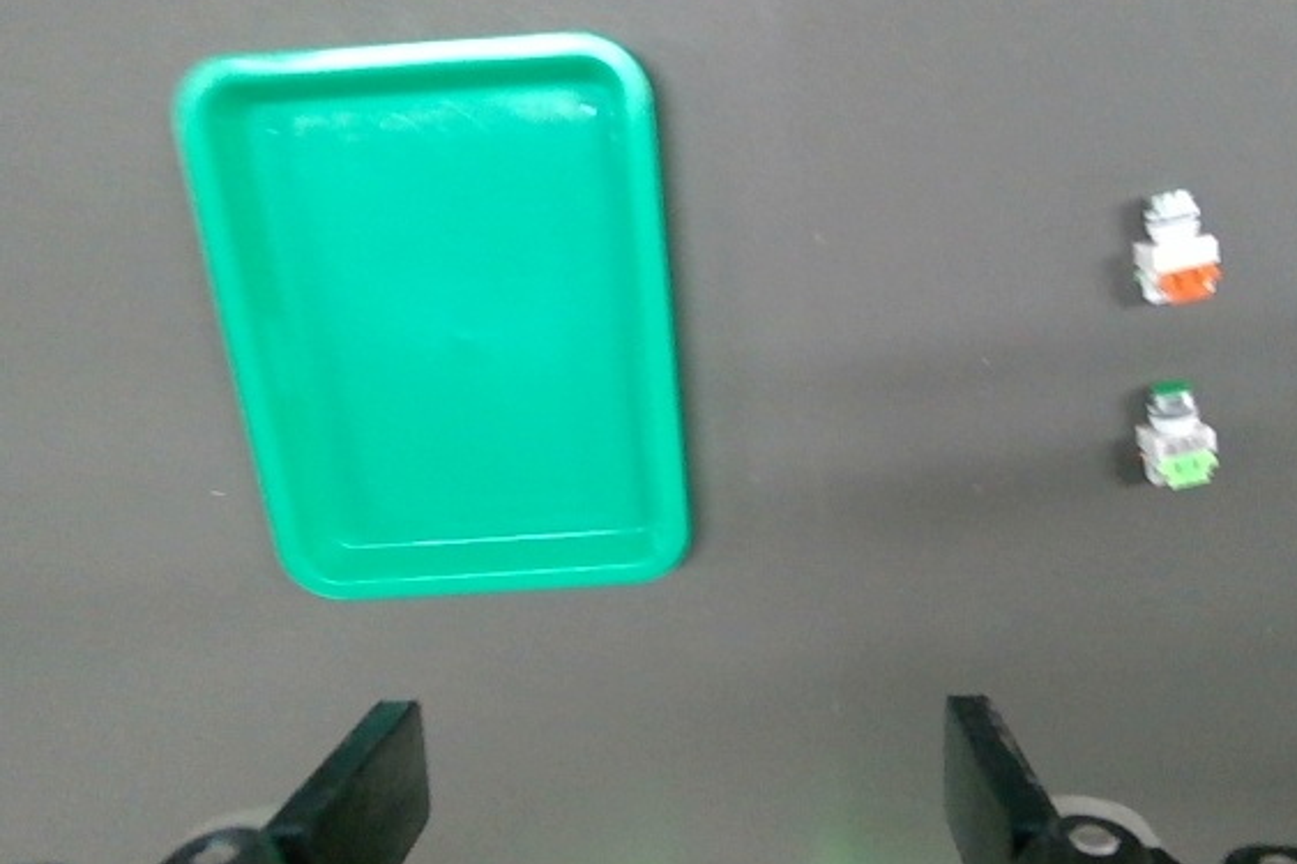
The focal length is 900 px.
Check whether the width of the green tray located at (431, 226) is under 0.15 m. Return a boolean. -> False
